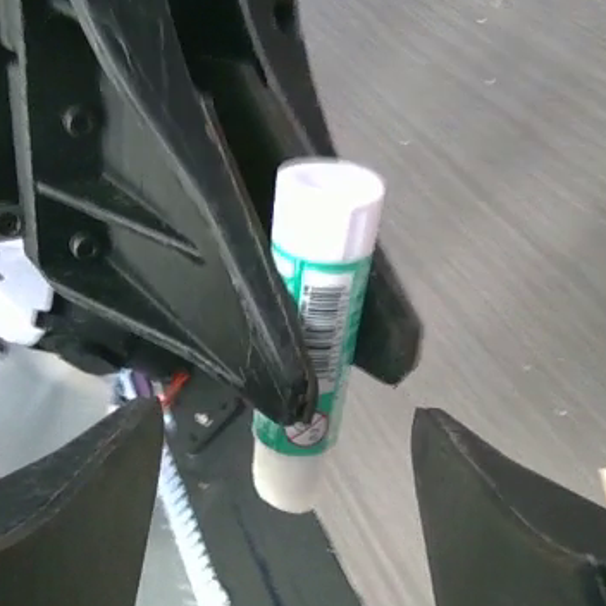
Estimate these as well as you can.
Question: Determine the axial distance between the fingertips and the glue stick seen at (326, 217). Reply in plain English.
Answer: For the fingertips to be even with the glue stick seen at (326, 217), the arm must advance 0.8 cm.

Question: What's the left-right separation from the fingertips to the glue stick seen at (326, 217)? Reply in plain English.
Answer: To line the gripper up with the glue stick seen at (326, 217), it needs to move 0.8 cm right.

